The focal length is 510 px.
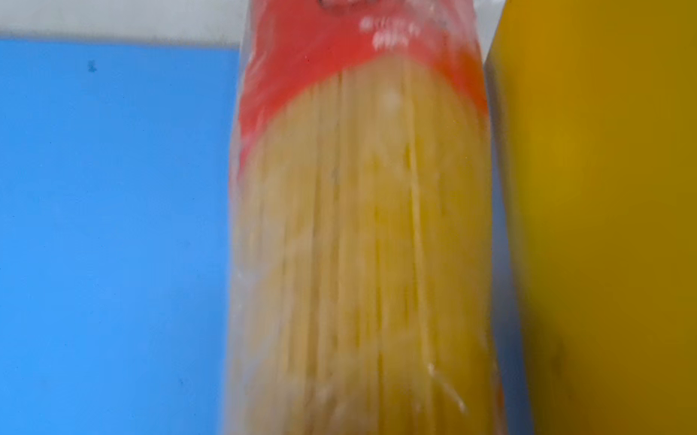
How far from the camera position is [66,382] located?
0.455ft

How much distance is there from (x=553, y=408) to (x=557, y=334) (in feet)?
0.061

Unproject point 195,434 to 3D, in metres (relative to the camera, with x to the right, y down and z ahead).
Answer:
(-0.042, 0.056, 0.133)

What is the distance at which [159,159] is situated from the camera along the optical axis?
180 mm

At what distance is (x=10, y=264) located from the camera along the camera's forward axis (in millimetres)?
156

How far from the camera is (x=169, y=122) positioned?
0.188 m

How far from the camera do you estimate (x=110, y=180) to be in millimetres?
174

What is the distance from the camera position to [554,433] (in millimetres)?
126

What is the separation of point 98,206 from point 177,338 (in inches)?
2.05

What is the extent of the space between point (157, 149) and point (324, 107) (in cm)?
8.9

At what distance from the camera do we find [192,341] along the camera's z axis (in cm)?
14.7

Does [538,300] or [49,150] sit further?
[49,150]

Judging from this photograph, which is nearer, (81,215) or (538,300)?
(538,300)

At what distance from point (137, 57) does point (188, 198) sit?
0.064 metres

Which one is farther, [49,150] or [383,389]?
[49,150]

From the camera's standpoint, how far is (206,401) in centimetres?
13.8

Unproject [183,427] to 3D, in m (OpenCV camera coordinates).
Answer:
(-0.046, 0.055, 0.134)

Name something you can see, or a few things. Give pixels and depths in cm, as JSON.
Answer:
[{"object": "red-ended bag", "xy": [362, 291], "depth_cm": 9.5}]
